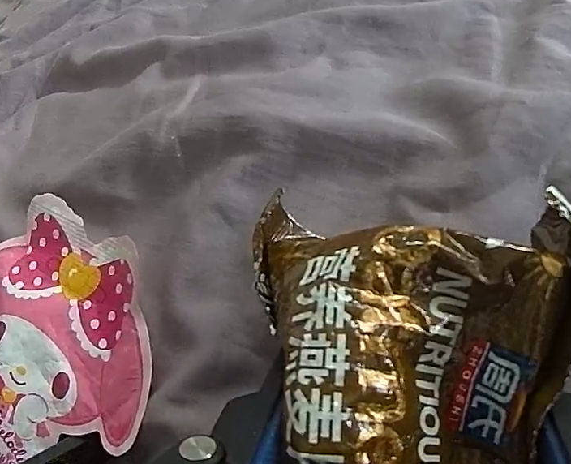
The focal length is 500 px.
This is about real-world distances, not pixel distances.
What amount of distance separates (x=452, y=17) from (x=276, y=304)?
0.148 metres

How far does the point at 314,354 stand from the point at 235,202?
0.079 m

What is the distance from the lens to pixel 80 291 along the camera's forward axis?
16.0 centimetres

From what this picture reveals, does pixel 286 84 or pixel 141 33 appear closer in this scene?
pixel 286 84

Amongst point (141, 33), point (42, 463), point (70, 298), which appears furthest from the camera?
point (141, 33)

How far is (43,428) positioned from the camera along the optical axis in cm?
14.1

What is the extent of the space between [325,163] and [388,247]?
2.52 inches

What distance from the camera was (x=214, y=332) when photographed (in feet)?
0.466

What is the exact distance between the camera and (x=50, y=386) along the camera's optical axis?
0.481 feet

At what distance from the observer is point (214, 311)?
0.479 feet

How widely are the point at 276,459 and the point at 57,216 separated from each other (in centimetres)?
13.1

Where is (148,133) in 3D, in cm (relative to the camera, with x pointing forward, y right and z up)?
(18.6, -5.4, 3.7)

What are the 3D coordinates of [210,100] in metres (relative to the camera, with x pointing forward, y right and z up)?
(0.185, -0.030, 0.049)

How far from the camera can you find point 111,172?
18.7 centimetres

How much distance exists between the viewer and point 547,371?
0.082 m

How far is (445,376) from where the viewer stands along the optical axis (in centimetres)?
9.1

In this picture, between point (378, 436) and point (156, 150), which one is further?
point (156, 150)

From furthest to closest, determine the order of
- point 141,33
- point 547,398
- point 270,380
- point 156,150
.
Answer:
point 141,33, point 156,150, point 270,380, point 547,398

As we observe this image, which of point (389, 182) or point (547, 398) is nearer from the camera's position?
point (547, 398)

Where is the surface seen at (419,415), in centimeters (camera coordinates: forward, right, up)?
(8.9, 2.5, -3.6)

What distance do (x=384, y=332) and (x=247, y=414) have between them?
32 millimetres

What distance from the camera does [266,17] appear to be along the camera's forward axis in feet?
0.735

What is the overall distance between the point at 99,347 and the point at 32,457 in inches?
1.74
